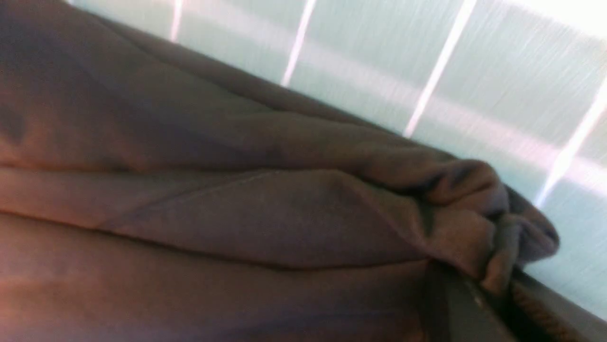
How far is pixel 467,96 away from the grid mat at 498,95? Measure in centimeters.

0.9 centimeters.

Estimate the camera's range to pixel 520,124.
A) 20.6 centimeters
B) 51.2 centimeters
C) 32.5 centimeters
D) 13.0 centimeters

D

Range to the grid mat at 498,95?
A) 6.5 centimeters
B) 9.2 centimeters
C) 13.1 centimeters

C

From the camera, how far is pixel 467,96?
A) 13.4 centimeters
B) 18.8 centimeters

A

From the viewpoint of this shot, is pixel 511,45 under 26 centimeters away?
A) No
B) Yes

B

